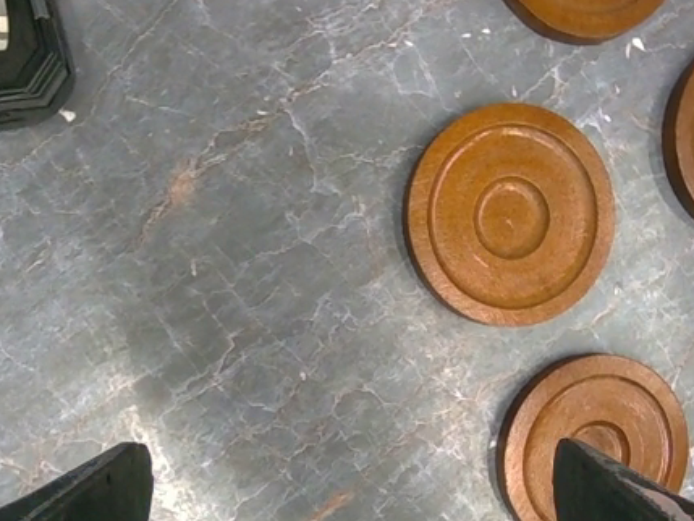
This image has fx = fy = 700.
Prompt: Looking at the gripper, is the black case near (5, 89) off to its left or its right?
Response: left

Prompt: After a 90 millimeters push forward along its pointing axis, is the end effector still shy of the black case near (5, 89)? Return a boolean.
Response: true

